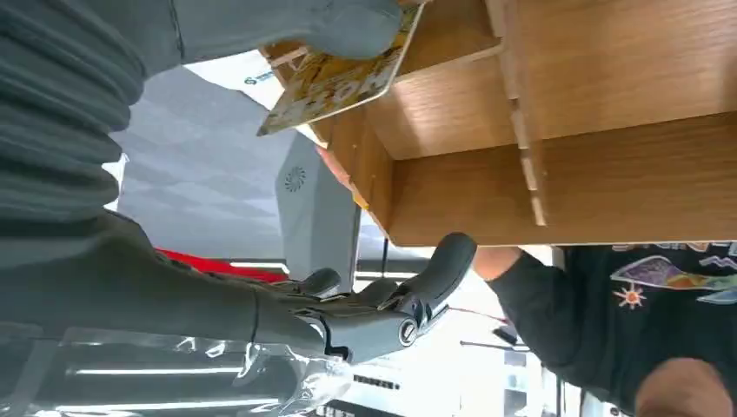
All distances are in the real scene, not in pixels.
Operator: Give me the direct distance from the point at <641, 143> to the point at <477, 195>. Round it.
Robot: ~3 in
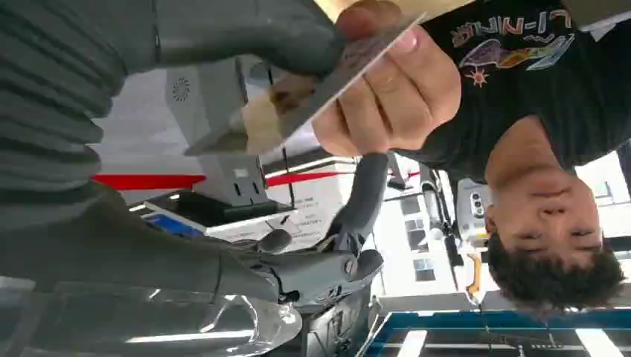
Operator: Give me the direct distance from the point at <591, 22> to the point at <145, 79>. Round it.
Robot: ~94 in
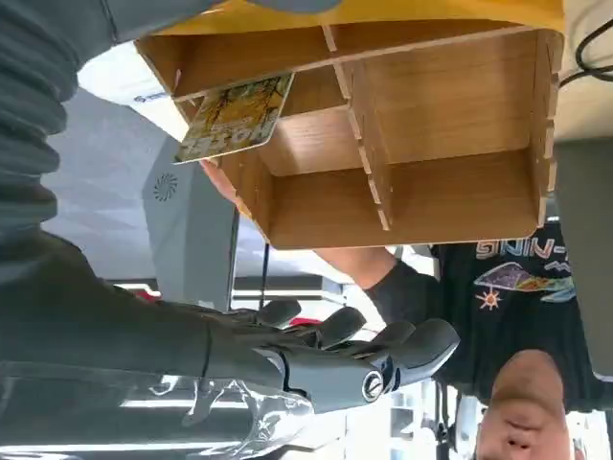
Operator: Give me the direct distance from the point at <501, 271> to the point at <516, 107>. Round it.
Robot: ~25 in
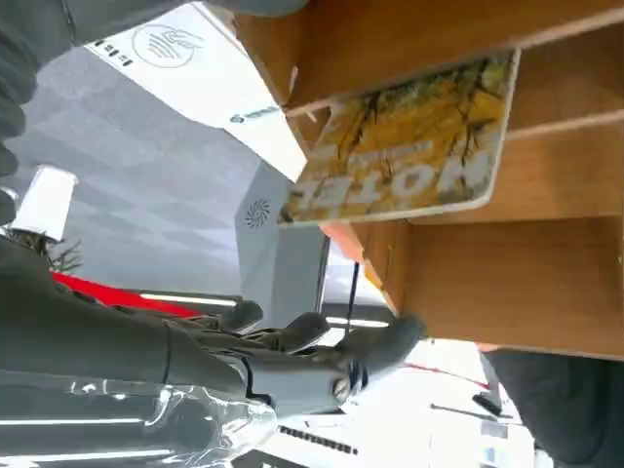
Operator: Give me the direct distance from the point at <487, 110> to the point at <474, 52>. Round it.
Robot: ~1 in
